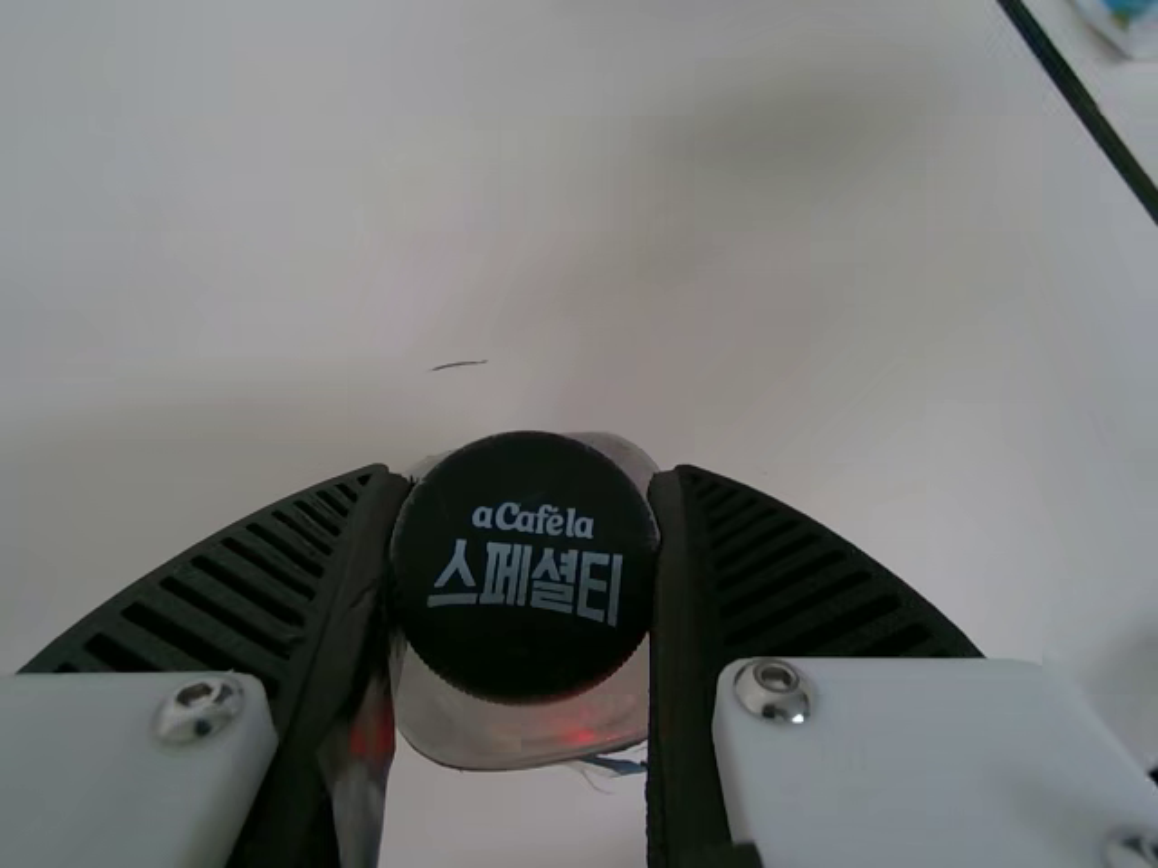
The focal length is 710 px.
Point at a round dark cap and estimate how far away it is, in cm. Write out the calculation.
Location: (525, 541)
Opposite edges: (524, 433), (524, 702)
Size in pixels = 702 − 433 = 269 px
Physical size ≈ 4.0 cm
Distance from the camera = focal length × physical size ÷ size in pixels = 710 × 4.0 ÷ 269 = 10.6 cm
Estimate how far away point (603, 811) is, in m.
0.270
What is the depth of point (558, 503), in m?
0.106
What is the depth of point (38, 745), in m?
0.062
